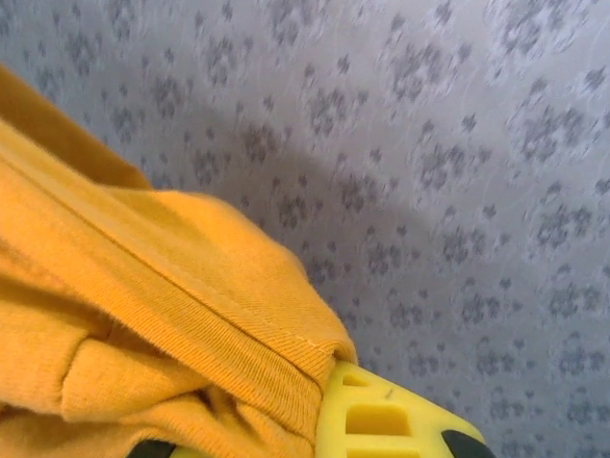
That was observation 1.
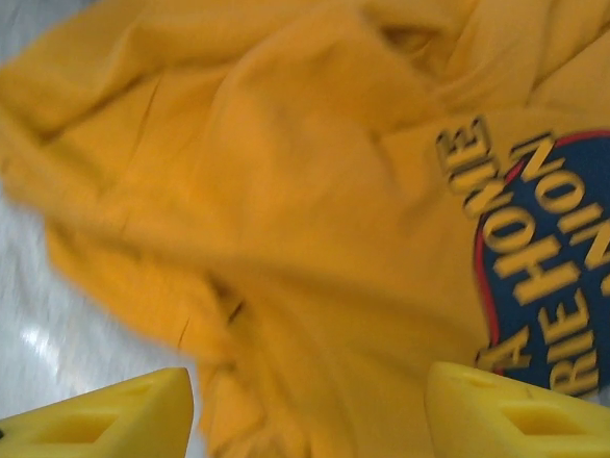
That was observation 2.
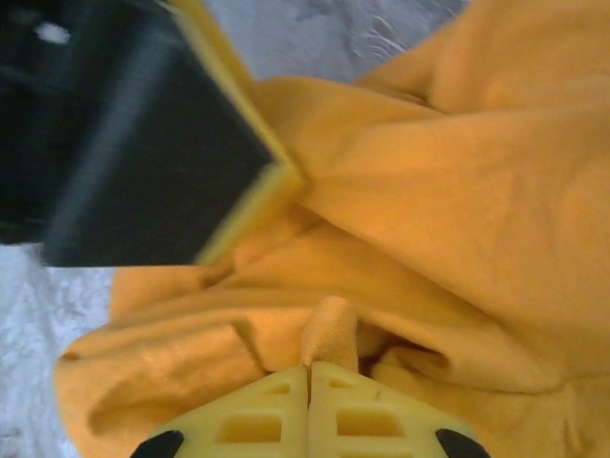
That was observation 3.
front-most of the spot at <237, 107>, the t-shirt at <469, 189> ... The spot at <237, 107>.
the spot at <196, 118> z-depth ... 76 mm.
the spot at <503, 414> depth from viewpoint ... 117 mm.
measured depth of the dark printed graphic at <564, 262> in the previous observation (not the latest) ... 176 mm.
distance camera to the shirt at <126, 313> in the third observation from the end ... 63 mm.
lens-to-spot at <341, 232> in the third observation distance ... 138 mm.
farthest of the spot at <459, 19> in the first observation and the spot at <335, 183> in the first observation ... The spot at <335, 183> in the first observation.
